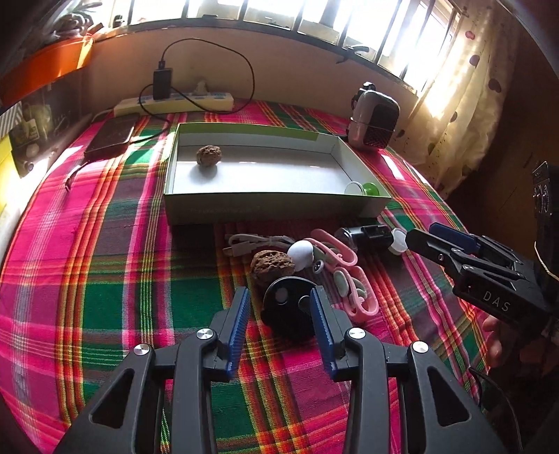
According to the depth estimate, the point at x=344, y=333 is 76 mm from the camera.
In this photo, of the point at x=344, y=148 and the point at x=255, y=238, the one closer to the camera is the point at x=255, y=238.
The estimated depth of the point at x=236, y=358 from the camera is 72 mm.
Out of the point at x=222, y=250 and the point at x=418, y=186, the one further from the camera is the point at x=418, y=186.
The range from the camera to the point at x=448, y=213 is 354 mm.
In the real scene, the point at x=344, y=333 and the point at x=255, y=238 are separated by 106 mm, point to point.
